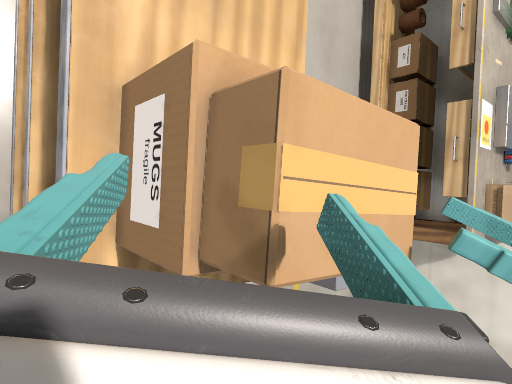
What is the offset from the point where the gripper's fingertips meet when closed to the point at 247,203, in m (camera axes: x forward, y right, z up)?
(0.066, 0.009, -0.007)

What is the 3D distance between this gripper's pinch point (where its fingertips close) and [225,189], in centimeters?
9.1

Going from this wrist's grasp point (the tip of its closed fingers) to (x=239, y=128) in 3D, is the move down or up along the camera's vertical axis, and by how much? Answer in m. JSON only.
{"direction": "up", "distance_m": 0.053}

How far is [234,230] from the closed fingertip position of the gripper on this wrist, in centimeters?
8.3

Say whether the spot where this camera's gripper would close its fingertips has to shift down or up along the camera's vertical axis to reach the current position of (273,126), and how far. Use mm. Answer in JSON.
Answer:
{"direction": "up", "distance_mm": 48}

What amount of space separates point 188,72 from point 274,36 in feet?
1.26

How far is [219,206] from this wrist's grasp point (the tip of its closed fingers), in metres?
0.10

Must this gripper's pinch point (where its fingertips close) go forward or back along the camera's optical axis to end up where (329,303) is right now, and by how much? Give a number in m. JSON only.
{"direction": "back", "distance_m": 0.109}

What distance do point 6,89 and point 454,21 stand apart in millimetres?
2068

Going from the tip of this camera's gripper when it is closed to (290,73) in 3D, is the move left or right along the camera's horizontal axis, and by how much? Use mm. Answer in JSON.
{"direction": "right", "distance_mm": 39}

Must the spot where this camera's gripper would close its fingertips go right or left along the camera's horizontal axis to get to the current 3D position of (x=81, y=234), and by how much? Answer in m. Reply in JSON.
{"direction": "left", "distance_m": 0.048}

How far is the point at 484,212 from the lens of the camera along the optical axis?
41.0 centimetres

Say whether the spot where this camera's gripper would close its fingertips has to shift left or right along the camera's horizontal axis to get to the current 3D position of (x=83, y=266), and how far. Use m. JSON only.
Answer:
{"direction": "left", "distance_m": 0.021}

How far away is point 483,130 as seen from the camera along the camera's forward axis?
167.1 centimetres

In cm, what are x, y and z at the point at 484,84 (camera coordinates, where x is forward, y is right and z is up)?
(165.4, 115.6, 54.4)

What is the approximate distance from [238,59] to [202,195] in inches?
5.52

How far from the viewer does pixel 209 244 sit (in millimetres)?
289

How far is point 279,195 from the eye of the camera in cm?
23.0

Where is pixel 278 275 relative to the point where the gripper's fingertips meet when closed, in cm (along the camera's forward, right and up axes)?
(4.7, 3.1, -5.8)

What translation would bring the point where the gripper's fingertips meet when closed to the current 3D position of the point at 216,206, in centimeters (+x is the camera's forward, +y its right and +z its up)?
(9.9, -1.9, -1.1)
